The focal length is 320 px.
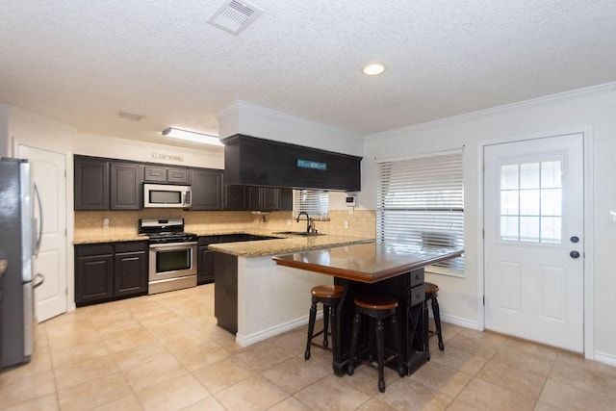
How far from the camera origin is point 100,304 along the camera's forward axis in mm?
4348

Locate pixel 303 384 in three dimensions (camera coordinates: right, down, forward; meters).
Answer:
(-0.03, 1.36, 2.40)

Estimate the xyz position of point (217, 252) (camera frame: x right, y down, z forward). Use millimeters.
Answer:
(-1019, 528, 3555)

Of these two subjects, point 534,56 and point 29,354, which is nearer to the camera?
point 534,56

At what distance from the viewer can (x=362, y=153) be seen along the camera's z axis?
15.3 ft

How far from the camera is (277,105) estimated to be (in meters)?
3.27

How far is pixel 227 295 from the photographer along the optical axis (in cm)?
340

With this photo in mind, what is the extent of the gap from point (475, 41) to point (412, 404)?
2.43 metres

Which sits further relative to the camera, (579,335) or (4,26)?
(579,335)

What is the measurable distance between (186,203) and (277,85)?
3.36 metres

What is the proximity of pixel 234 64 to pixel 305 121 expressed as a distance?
1535 mm

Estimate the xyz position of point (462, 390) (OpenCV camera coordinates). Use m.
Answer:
(1.13, 1.35, 2.32)

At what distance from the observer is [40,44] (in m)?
2.08

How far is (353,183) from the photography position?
180 inches

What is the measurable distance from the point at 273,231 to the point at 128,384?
3899 millimetres

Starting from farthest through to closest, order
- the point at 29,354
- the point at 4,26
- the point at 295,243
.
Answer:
the point at 295,243, the point at 29,354, the point at 4,26

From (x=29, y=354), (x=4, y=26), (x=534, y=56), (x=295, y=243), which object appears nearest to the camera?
(x=4, y=26)

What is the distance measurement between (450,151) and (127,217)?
4.88m

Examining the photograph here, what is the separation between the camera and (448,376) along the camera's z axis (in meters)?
2.51

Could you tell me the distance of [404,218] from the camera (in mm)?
4180

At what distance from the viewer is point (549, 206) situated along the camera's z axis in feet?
10.0

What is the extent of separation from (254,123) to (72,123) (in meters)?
2.45

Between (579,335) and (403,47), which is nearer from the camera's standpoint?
(403,47)
